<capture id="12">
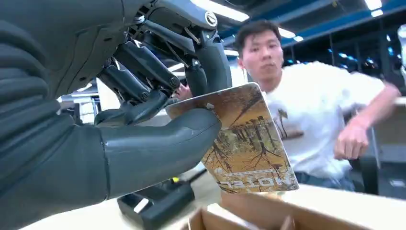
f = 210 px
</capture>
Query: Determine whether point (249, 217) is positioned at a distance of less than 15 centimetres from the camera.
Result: no
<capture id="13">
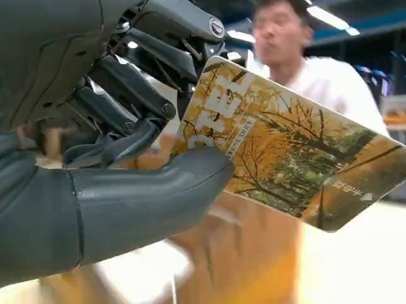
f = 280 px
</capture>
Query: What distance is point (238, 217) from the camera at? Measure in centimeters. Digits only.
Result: 19.6
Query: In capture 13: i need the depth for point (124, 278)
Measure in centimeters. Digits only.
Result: 16.3
